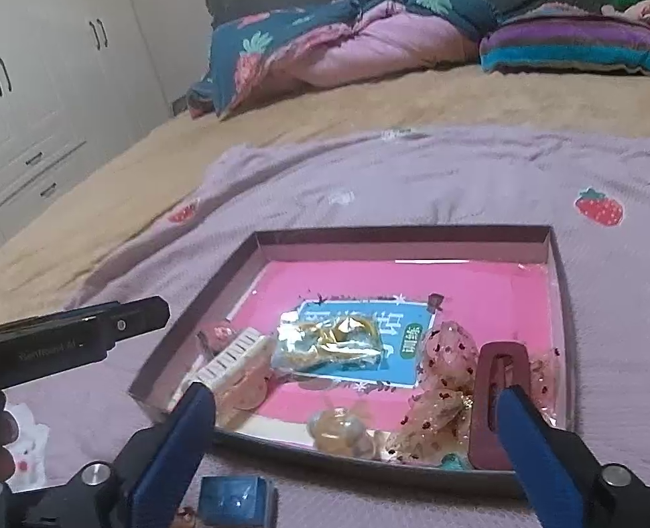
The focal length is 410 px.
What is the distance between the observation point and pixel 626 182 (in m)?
0.395

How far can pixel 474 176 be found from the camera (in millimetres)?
491

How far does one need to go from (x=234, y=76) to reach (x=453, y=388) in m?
1.328

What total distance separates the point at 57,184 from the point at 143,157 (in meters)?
1.223

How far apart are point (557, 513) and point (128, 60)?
3087mm

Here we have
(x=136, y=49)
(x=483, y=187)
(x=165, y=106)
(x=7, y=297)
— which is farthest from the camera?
(x=165, y=106)

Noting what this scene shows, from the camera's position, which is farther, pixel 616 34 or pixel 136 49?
pixel 136 49

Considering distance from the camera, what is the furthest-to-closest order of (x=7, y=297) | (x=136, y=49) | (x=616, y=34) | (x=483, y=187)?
1. (x=136, y=49)
2. (x=616, y=34)
3. (x=7, y=297)
4. (x=483, y=187)

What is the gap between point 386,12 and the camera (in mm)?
1182

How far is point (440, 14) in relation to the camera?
107.2 centimetres

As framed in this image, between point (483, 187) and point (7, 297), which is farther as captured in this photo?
point (7, 297)

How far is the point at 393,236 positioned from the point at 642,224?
0.266m

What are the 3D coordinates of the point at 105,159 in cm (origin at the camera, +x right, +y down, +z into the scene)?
(-141.5, -68.0, 231.9)

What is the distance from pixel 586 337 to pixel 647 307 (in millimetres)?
66

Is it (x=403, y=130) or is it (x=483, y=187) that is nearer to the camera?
(x=483, y=187)

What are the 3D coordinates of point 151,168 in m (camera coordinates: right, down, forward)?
(-0.494, -0.272, 1.073)

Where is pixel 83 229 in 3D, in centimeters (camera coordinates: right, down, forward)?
(-55.6, -8.4, 82.7)

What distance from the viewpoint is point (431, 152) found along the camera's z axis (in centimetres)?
57.5

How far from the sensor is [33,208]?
1.873 metres

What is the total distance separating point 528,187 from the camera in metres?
0.441

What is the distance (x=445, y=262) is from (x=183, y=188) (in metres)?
0.624

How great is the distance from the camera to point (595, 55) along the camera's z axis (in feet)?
2.696

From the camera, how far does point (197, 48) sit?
2390 mm
